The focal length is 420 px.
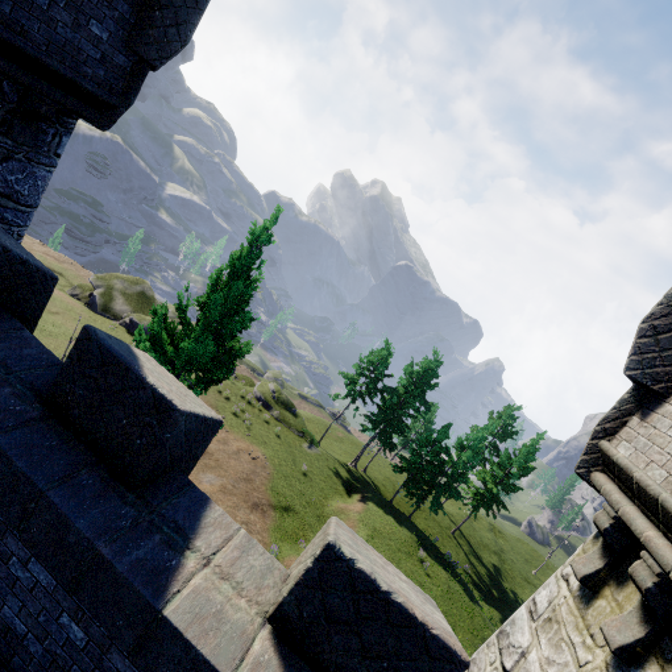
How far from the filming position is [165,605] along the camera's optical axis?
3.18m

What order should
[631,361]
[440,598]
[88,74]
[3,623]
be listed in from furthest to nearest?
[440,598] → [88,74] → [631,361] → [3,623]

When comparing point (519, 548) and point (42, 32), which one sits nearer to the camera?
point (42, 32)

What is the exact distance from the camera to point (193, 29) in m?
6.71

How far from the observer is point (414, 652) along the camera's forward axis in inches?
129

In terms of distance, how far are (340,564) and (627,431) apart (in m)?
3.93

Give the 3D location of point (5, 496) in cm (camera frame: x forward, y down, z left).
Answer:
(346, 136, 281)

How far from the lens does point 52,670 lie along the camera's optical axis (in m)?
3.44

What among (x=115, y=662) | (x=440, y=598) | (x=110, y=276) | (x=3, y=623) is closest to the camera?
(x=115, y=662)

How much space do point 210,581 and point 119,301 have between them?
49.1 metres

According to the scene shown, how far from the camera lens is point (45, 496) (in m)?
3.34

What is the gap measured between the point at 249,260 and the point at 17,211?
4.87 meters

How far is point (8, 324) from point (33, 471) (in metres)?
2.30

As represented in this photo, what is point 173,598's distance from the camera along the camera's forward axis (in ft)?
10.7

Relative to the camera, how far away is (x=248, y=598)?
368 centimetres

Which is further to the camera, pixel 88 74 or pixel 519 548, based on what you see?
pixel 519 548

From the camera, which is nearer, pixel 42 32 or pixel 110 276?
pixel 42 32

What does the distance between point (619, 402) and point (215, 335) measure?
8.69 metres

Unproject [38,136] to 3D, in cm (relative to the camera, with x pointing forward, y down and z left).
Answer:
(668, -327, 489)

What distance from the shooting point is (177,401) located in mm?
3767

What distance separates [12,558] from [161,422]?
1.65m

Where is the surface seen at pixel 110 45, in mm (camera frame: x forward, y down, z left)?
(6286, -4442, 3476)

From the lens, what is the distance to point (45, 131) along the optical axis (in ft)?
22.0
